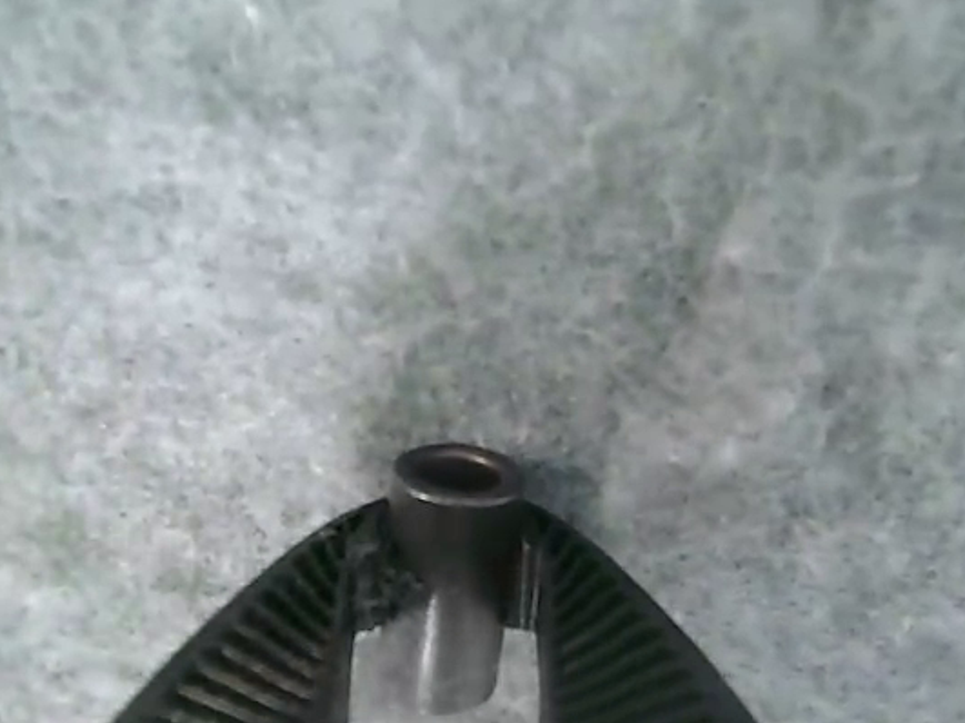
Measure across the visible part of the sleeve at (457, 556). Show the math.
Actual size ~ 3.9 cm
Edge pixels: (457, 445), (457, 711)
Size in pixels = 711 - 445 = 266 px
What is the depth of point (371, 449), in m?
0.122
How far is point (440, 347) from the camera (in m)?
0.115
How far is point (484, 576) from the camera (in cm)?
11.0
